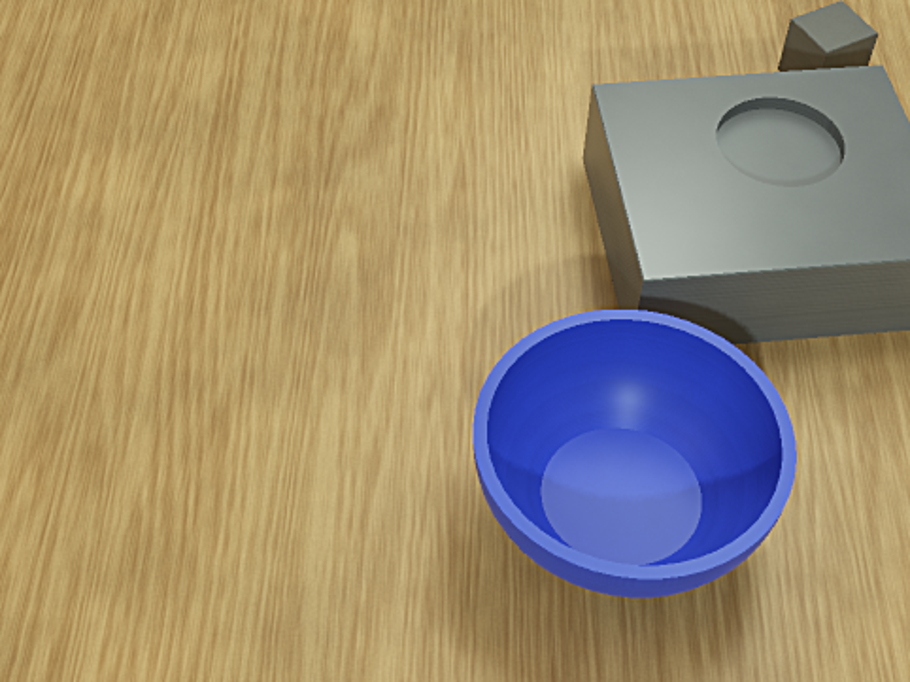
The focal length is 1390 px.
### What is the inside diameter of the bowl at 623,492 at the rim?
8.8 centimetres.

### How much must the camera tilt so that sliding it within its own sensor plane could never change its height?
38°.

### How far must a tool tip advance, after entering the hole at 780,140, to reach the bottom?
0.6 centimetres.

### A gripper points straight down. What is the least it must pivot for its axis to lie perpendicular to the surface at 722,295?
90°.

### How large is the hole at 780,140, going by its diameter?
4.6 centimetres.

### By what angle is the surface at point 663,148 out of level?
0°.

